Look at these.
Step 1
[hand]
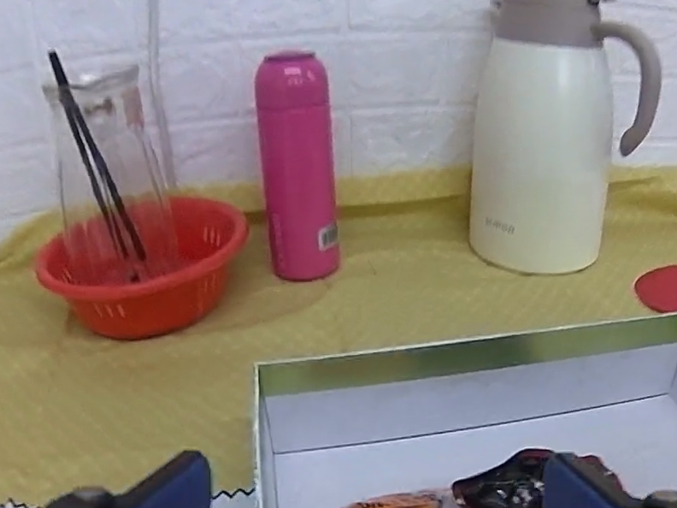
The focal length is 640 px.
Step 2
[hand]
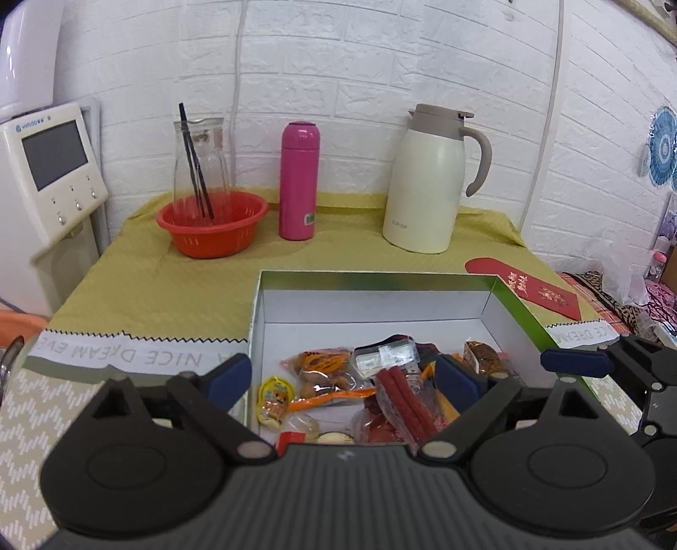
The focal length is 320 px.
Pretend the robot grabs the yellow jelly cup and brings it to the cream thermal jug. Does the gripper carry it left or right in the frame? right
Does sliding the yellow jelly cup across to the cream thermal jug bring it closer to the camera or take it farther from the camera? farther
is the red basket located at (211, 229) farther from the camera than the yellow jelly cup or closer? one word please farther
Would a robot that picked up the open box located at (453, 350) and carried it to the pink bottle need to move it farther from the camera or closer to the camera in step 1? farther
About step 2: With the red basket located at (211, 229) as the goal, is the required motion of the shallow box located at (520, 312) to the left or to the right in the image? left
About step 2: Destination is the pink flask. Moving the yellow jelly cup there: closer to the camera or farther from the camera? farther
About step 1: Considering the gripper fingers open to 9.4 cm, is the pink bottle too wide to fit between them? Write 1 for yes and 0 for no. 0
